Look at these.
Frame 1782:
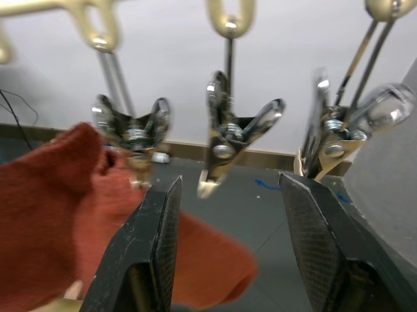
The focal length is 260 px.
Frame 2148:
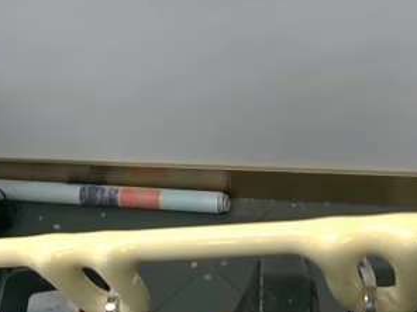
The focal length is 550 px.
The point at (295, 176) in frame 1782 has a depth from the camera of 4 in.
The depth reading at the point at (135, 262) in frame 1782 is 2 in.
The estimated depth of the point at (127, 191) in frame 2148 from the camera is 48 in.
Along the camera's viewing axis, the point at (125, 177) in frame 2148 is 48 in out.
